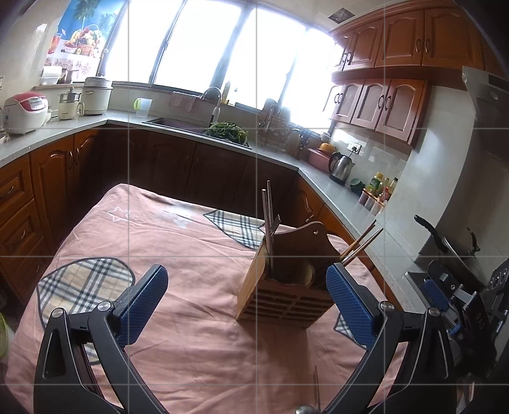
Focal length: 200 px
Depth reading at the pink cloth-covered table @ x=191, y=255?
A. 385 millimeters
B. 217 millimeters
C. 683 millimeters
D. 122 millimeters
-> A
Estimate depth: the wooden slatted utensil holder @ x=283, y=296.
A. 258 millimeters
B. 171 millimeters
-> A
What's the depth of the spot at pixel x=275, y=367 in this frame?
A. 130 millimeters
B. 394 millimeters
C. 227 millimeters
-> C
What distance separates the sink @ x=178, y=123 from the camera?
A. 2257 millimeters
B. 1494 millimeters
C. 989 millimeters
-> B
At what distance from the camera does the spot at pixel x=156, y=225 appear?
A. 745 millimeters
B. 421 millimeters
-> B
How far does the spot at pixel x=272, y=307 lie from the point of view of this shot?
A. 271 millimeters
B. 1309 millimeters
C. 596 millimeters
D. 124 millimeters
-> A
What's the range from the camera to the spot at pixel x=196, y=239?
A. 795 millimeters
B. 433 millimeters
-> B
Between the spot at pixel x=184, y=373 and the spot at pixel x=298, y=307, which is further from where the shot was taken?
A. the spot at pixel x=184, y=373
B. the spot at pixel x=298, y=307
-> B
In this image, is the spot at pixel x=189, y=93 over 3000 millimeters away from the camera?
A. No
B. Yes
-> A
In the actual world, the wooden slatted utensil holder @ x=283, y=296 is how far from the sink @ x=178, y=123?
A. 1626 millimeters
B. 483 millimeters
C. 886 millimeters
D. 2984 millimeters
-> A
